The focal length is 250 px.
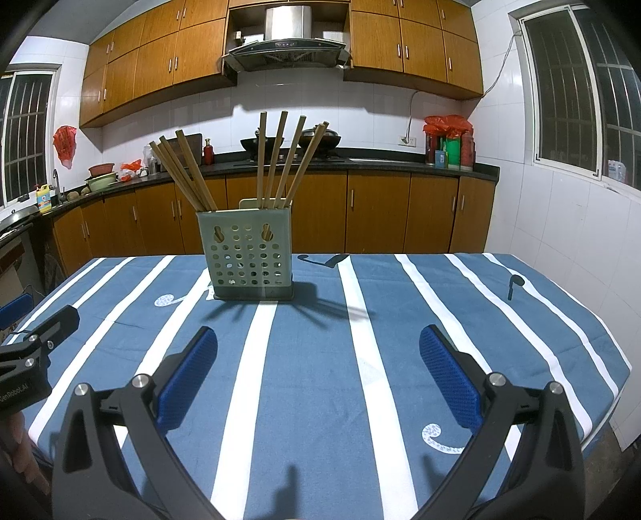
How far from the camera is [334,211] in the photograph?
5.117ft

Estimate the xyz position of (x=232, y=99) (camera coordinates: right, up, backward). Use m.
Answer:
(-0.734, 1.382, -1.675)

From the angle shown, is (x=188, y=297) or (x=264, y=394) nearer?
(x=264, y=394)

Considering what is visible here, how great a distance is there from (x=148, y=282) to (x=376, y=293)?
0.439 meters

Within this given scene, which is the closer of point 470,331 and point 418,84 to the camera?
point 470,331

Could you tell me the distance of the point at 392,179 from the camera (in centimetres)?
148.0

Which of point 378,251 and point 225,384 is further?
point 378,251

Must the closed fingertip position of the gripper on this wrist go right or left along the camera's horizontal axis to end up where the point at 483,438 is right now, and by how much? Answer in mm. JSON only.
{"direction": "right", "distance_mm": 42}

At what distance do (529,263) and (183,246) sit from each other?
2424 millimetres

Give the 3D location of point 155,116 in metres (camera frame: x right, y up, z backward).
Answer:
(-1.553, 1.374, -1.644)

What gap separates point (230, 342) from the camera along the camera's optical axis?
0.943ft

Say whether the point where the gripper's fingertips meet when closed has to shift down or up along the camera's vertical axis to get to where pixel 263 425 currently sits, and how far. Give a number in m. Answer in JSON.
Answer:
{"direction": "down", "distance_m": 0.115}

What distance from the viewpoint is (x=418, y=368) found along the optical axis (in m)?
0.247

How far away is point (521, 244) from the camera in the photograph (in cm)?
126.8

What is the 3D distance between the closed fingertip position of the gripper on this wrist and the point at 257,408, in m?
0.143

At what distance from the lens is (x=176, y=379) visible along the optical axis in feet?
0.221

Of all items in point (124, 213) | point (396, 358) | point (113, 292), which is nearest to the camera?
point (396, 358)

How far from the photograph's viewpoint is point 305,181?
1469 millimetres

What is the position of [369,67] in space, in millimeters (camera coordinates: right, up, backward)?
(357, 1372, -1313)

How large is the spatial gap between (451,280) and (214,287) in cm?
43.4

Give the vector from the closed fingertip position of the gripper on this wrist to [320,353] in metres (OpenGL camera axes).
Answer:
(0.001, -0.073, -0.146)

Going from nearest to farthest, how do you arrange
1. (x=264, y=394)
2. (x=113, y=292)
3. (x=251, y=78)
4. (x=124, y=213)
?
(x=264, y=394), (x=113, y=292), (x=124, y=213), (x=251, y=78)

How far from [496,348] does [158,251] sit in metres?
2.017

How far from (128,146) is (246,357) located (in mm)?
2661

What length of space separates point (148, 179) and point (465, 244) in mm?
2495

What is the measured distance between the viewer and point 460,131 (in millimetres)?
1609

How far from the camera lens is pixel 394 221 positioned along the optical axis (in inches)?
63.11
